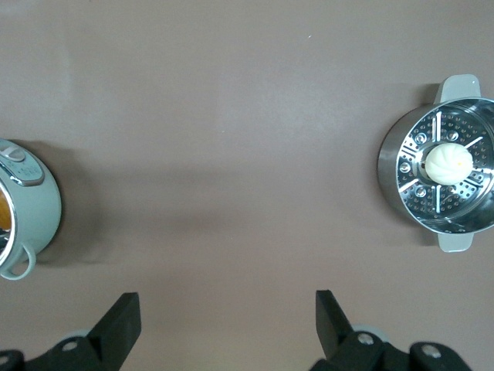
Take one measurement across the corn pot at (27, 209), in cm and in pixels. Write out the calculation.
Actual span: about 20.7 cm
Edges: (31, 153), (31, 270)
Span in the image = 270 - 153 = 117 px
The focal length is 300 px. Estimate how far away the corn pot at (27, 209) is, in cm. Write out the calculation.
Depth = focal length * actual span / span in the image = 300 * 20.7 / 117 = 53.1 cm
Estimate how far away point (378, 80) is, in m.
0.556
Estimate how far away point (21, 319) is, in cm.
64.8
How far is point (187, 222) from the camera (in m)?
0.606
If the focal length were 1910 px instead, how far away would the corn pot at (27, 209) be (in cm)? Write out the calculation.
Depth = focal length * actual span / span in the image = 1910 * 20.7 / 117 = 337.9 cm
